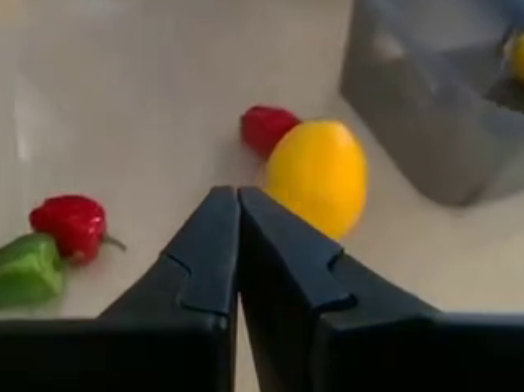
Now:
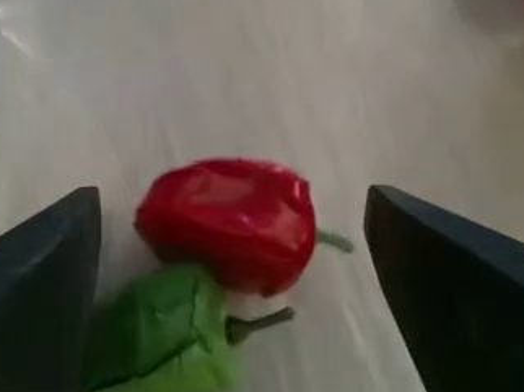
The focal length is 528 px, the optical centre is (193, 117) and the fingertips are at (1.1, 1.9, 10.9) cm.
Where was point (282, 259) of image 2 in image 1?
[89, 240]
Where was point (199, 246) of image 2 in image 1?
[54, 230]
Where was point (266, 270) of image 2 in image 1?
[83, 245]
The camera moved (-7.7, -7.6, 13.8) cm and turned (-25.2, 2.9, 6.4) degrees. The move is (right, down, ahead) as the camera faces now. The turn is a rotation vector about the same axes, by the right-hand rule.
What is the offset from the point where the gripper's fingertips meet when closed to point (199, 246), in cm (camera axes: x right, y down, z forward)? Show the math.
Same point in image 1: (54, 230)
Lens distortion: small
With the camera's turn undone = (54, 230) rotated by (25.2, -2.9, -6.4) degrees = (26, 11)
Shift in y = 11 - 246 = -235 px
Pixels from centre = 11 - 117 = -106 px
Depth = (focal length * move down - pixels from centre * move ahead) / shift = (528 * (-7.6) - (-106) * 13.8) / (-235) = (-4012.8 - (-1462.8)) / (-235) = -2550 / (-235) = 10.9 cm
Right of the camera = (x - centre x) * depth / focal length = (199 - 193) * 10.9 / 528 = 0.1 cm
Down from the camera = (y - centre y) * depth / focal length = (246 - 117) * 10.9 / 528 = 2.7 cm
Offset = (right, down, depth) - fingertips = (0.1, 2.7, 10.9) - (1.1, 1.9, 10.9) = (-1.0, 0.8, 0.0) cm
Would closing now pinch that exact spot? yes
